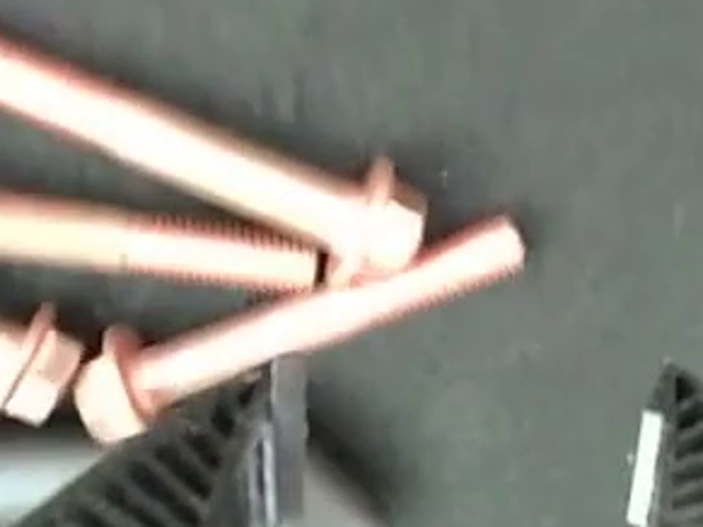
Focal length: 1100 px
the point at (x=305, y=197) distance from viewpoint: 7 inches
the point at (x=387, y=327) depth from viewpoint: 7 inches
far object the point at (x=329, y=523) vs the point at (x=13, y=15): the point at (x=329, y=523)
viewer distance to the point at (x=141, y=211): 7 inches
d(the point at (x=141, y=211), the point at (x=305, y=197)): 1 inch
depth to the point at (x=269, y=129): 6 inches
